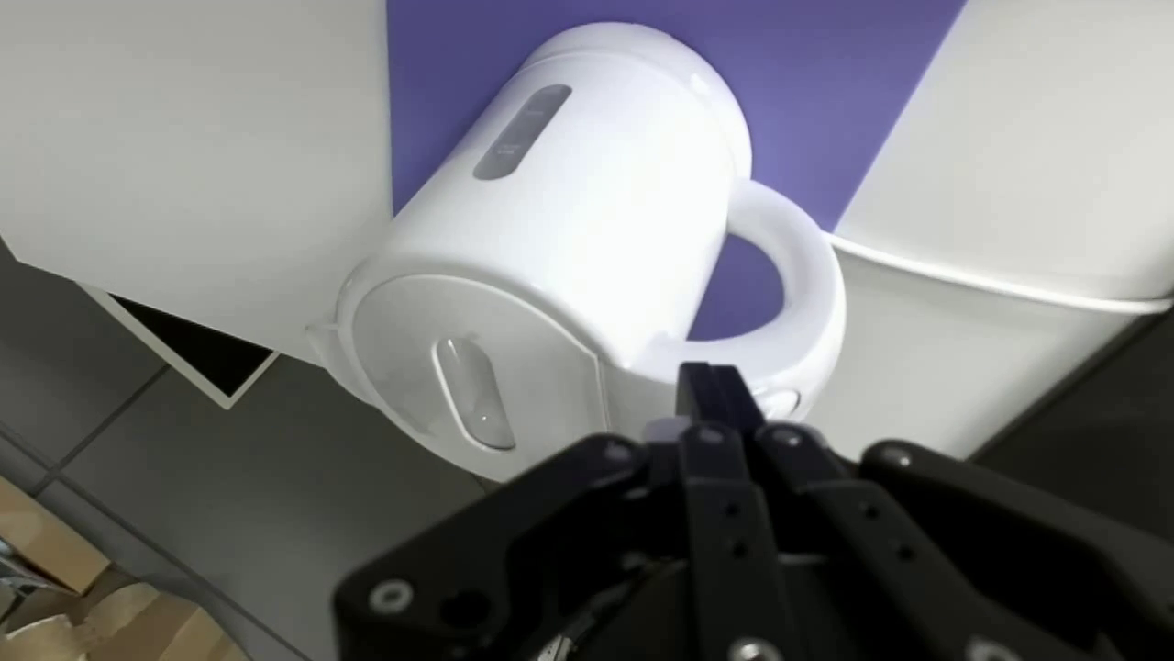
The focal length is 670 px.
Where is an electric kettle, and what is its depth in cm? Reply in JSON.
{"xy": [587, 221], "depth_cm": 22.4}
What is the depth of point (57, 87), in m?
0.482
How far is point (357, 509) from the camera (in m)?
1.569
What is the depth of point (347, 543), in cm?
154.0
